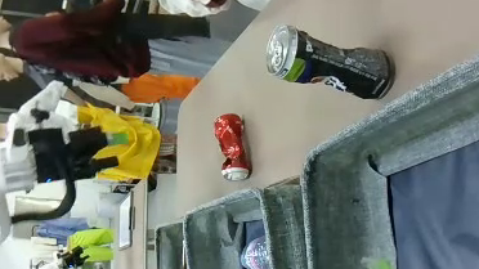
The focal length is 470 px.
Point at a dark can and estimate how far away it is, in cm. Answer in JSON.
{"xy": [300, 59], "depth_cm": 44.8}
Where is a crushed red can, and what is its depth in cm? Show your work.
Location: (228, 128)
Endpoints: (226, 113), (238, 179)
Apparent size = sqrt((238 - 226)^2 + (179 - 113)^2) = 67 px
Actual size ≈ 12.6 cm
Depth = focal length * actual size / apparent size = 470 * 12.6 / 67 = 88.4 cm
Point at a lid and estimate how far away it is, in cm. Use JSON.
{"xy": [282, 41], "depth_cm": 46.2}
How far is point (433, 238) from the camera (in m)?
0.401
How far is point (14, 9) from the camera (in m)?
5.374
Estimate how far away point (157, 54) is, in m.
2.422
